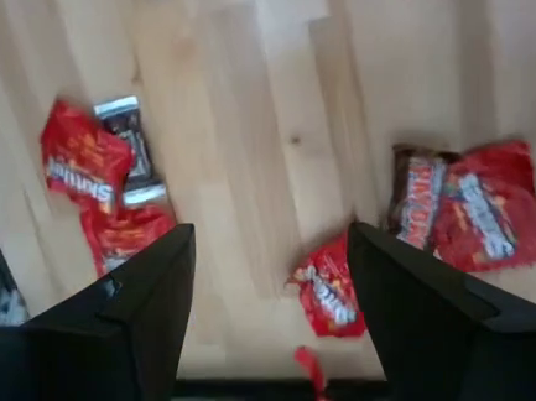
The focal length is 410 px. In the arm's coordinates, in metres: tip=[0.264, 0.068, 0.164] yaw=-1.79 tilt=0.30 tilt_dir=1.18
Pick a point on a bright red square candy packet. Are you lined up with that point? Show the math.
Bright red square candy packet: at (490, 228)
Spot straight below the gripper: (335, 130)
Error right in the image ≈ 0.102 m
Error up in the image ≈ -0.056 m
Image right, in the arm's axes = (cos(yaw), sin(yaw)) = (cos(-1.79), sin(-1.79)) = (-0.217, -0.976)
Image up, in the arm's axes = (-sin(yaw), cos(yaw)) = (0.976, -0.217)
Move = error right × image right + error up × image up = 0.102 × (-0.217, -0.976) + (-0.056) × (0.976, -0.217) = (-0.077, -0.087) m
Goal = tip + move = (0.264, 0.068) + (-0.077, -0.087) = (0.187, -0.019) m
Length of the move = √((-0.077)² + (-0.087)²) = 0.116 m
Lined up (within 0.02 m)? 0.116 ≥ 0.02, so no
